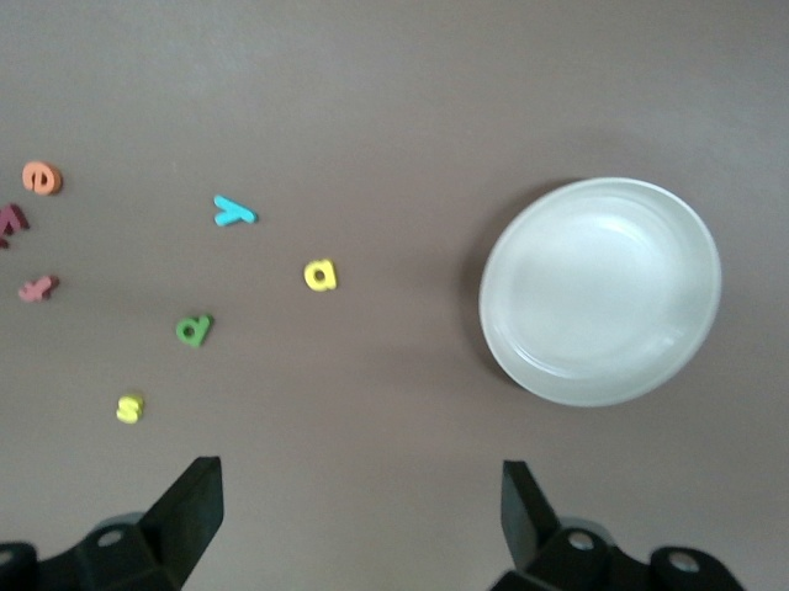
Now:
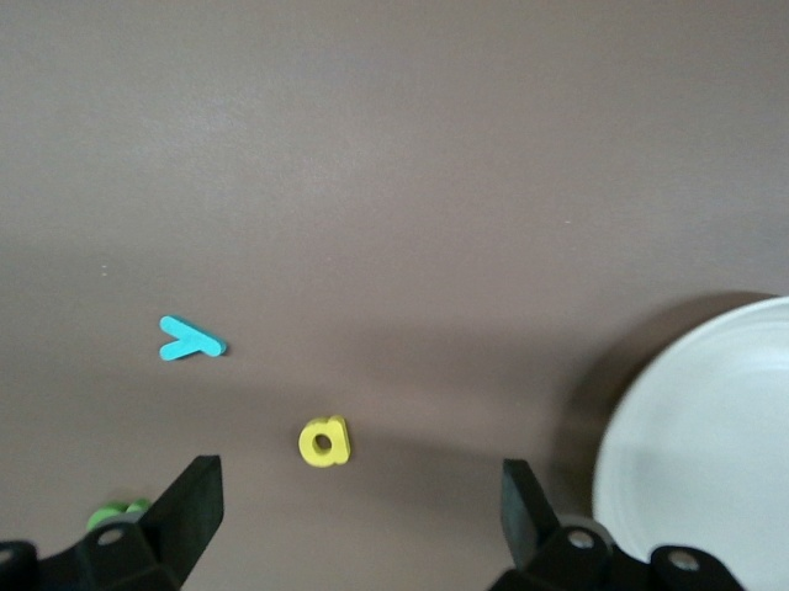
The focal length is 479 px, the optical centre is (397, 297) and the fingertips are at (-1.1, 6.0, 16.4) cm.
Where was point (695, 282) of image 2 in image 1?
[551, 171]
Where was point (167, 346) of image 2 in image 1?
[218, 216]
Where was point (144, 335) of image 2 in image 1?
[204, 209]
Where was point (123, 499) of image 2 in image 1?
[195, 313]
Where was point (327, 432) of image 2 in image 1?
[322, 269]
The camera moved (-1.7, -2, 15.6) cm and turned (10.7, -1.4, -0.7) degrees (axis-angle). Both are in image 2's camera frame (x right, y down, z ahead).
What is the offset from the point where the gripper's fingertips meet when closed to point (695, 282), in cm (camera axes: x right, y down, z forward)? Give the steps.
In image 1: (551, 171)
Lens distortion: small
Without the rotation = (551, 171) rotated by (-10.7, 1.4, 0.7) degrees = (560, 264)
Shift in x = 560 - 695 = -135 px
Pixels from centre = 560 - 397 = 163 px
Depth = (focal length * move right - pixels from centre * move ahead) / shift = (479 * (-1.7) - 163 * 15.6) / (-135) = (-814.3 - 2542.8) / (-135) = -3357.1 / (-135) = 24.9 cm
Right of the camera: about 15.7 cm
Down from the camera: about -0.8 cm
From the fingertips = (right, down, depth) - fingertips = (15.7, -0.8, 24.9) - (-1.1, 6.0, 16.4) = (16.8, -6.8, 8.5) cm
Would closing now pinch that exact spot? no
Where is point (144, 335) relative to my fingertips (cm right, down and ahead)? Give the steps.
In image 1: (204, 209)
Lens distortion: small
Without the rotation = (204, 209) rotated by (-10.7, 1.4, 0.7) degrees = (221, 298)
Shift in x = 221 - 144 = 77 px
Pixels from centre = 221 - 397 = -176 px
Depth = (focal length * move right - pixels from centre * move ahead) / shift = (479 * (-1.7) - (-176) * 15.6) / 77 = (-814.3 - (-2745.6)) / 77 = 1931.3 / 77 = 25.1 cm
Right of the camera = (x - centre x) * depth / focal length = (144 - 397) * 25.1 / 479 = -13.3 cm
Down from the camera = (y - centre y) * depth / focal length = (335 - 297) * 25.1 / 479 = 2.0 cm
From the fingertips = (right, down, depth) - fingertips = (-13.3, 2.0, 25.1) - (-1.1, 6.0, 16.4) = (-12.2, -4.0, 8.7) cm
Would closing now pinch that exact spot? no
